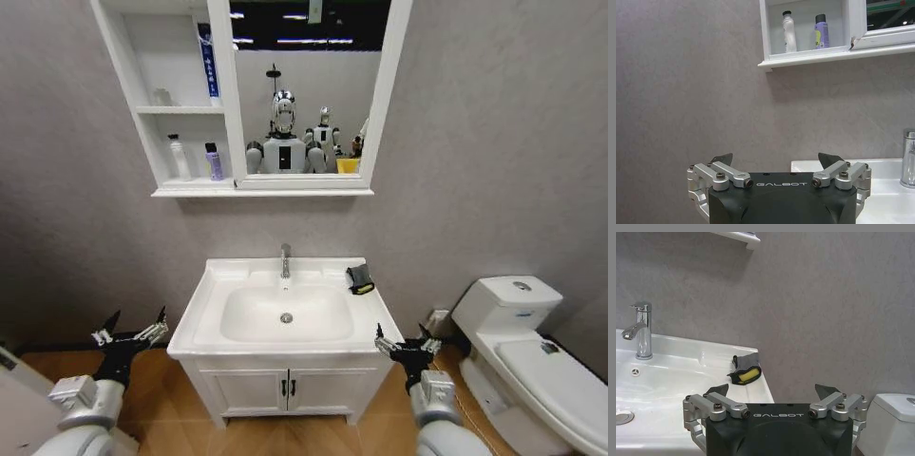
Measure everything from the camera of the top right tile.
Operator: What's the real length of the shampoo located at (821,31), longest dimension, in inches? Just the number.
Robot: 4.6
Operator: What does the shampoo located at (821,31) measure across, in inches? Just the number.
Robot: 1.6
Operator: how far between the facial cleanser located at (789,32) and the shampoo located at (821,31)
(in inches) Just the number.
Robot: 4.1
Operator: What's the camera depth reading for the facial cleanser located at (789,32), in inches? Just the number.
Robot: 24.7
